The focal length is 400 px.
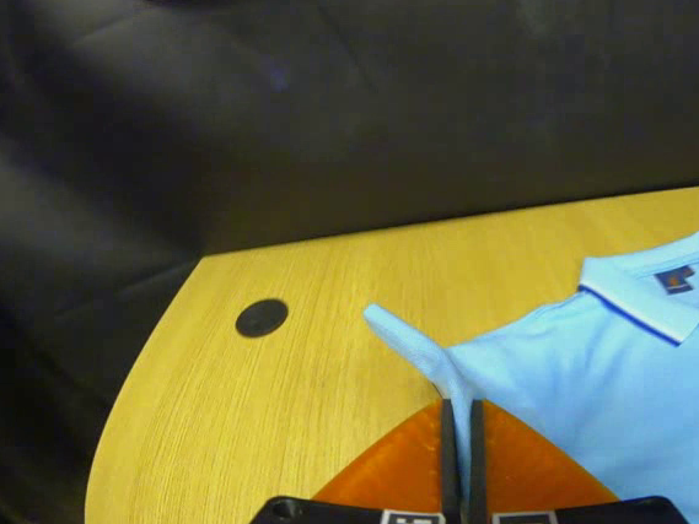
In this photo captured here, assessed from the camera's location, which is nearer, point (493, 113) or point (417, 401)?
point (417, 401)

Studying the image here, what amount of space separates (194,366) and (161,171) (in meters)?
0.229

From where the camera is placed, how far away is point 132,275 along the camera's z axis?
46.3 centimetres

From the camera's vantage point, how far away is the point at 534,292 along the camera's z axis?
0.297 m

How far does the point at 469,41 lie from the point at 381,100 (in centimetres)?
10.1

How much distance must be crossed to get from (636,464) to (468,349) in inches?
5.58

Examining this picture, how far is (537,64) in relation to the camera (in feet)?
0.943

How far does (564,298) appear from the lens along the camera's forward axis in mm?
280

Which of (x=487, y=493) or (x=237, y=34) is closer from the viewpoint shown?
(x=487, y=493)

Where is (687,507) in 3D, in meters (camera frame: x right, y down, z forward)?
(0.151, 0.148, 0.102)

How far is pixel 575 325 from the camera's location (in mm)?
245

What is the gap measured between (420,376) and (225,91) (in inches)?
12.88

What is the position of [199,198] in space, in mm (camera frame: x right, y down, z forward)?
(-170, -76, 411)

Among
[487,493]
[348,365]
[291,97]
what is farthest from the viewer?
[291,97]

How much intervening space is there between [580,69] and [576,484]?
1.248 ft

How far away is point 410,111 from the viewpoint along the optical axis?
1.097ft

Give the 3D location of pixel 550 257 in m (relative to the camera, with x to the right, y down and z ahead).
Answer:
(0.186, -0.005, 0.331)

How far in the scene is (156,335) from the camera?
37.6cm

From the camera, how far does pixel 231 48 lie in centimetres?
30.4

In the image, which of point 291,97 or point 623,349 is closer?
point 623,349

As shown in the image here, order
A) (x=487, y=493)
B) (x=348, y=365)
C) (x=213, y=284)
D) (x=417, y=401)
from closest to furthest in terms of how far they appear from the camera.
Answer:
1. (x=487, y=493)
2. (x=417, y=401)
3. (x=348, y=365)
4. (x=213, y=284)

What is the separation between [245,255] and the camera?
469 mm

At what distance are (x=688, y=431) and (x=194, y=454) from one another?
12.57 inches
